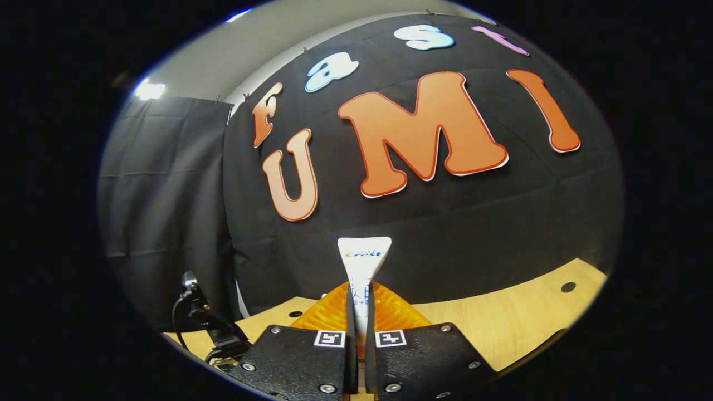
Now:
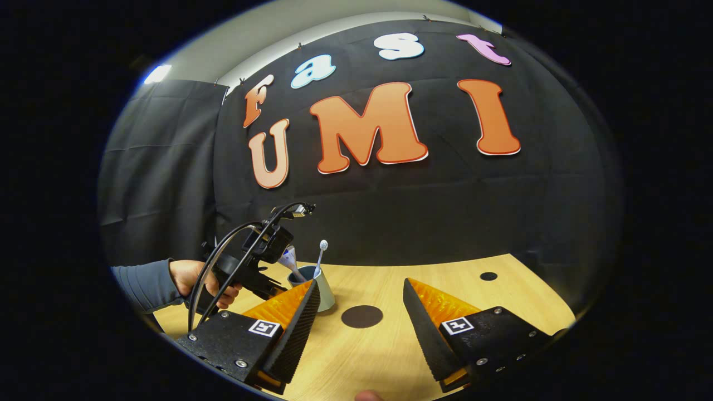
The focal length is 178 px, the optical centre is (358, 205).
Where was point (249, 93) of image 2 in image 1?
[256, 107]
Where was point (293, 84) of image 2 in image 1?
[308, 88]
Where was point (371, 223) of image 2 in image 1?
[444, 256]
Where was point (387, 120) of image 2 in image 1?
[449, 116]
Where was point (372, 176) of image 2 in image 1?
[439, 194]
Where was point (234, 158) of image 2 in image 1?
[248, 185]
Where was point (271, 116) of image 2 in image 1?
[286, 129]
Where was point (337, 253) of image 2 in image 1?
hidden
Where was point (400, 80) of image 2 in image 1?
[446, 70]
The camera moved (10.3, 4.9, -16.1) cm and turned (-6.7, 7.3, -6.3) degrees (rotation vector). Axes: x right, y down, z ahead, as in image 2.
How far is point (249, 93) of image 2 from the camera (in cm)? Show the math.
In image 1: (256, 107)
Lens distortion: too large to triangulate
Depth by eye ≈ 70.2 cm
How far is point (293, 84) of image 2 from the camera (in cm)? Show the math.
In image 1: (308, 88)
Lens distortion: too large to triangulate
Depth by eye ≈ 58.8 cm
